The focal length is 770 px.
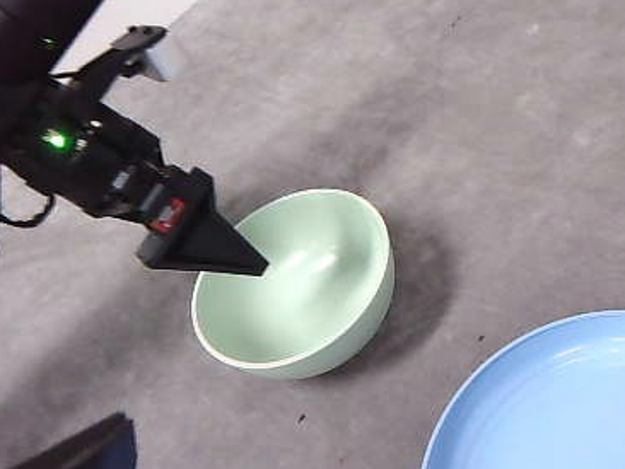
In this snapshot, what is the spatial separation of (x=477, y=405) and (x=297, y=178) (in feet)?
0.919

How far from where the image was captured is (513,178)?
1.747ft

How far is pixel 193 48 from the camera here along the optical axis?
835 mm

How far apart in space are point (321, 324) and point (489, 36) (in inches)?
11.70

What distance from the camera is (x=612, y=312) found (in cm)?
40.6

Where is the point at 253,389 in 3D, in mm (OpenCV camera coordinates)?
(-38, 102, 513)

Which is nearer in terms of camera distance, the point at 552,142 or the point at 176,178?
the point at 176,178

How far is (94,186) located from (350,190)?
8.57 inches

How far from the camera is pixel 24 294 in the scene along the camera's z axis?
685 mm

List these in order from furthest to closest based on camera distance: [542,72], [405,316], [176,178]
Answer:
[542,72]
[405,316]
[176,178]

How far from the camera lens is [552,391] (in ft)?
1.349

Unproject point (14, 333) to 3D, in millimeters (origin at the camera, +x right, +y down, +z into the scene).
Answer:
(-237, 80, 658)

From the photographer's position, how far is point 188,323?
1.905ft

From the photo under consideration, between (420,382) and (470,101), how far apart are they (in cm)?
25.0

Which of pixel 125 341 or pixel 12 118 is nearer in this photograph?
pixel 12 118

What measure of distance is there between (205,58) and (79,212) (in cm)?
20.6

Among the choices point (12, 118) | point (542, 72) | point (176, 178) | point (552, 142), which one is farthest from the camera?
point (542, 72)

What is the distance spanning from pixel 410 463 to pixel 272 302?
17.1cm

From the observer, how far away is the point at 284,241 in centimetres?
57.2

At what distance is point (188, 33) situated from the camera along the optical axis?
2.828ft

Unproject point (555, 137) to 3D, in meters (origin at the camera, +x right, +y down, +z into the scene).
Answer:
(0.174, -0.071, 0.539)

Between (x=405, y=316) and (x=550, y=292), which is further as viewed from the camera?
(x=405, y=316)

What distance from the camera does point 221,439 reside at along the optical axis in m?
0.500
